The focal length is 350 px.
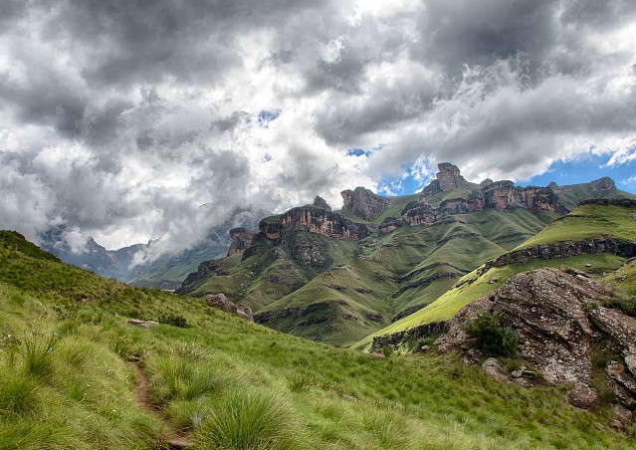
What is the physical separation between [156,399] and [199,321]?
17803mm

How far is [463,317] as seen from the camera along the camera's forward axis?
2433 cm

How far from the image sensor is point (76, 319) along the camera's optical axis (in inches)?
489

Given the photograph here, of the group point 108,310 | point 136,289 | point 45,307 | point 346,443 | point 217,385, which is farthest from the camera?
point 136,289

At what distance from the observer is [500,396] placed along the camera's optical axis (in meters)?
16.0

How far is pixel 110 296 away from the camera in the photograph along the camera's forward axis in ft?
81.9

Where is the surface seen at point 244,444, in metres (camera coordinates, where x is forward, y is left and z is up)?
(4.41, 0.93, -2.79)

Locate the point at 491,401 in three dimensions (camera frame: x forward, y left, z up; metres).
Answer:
(15.48, -7.83, -8.02)

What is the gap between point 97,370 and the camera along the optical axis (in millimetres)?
6657

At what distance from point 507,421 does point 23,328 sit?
16193mm

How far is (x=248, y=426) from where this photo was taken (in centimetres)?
457

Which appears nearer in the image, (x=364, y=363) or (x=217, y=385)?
(x=217, y=385)

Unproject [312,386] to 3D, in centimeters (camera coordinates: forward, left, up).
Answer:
(1046, 16, -489)

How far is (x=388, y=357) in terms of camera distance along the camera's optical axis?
19.5 metres

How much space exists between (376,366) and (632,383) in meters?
12.9

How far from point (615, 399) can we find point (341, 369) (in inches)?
530

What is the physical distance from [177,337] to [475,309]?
19392mm

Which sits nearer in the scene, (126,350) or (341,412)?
(341,412)

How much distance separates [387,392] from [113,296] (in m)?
20.6

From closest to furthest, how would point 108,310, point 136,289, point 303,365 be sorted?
point 303,365
point 108,310
point 136,289

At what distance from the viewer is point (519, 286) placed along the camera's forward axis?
2304cm

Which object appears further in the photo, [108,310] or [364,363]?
[108,310]

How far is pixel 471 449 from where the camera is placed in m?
7.19
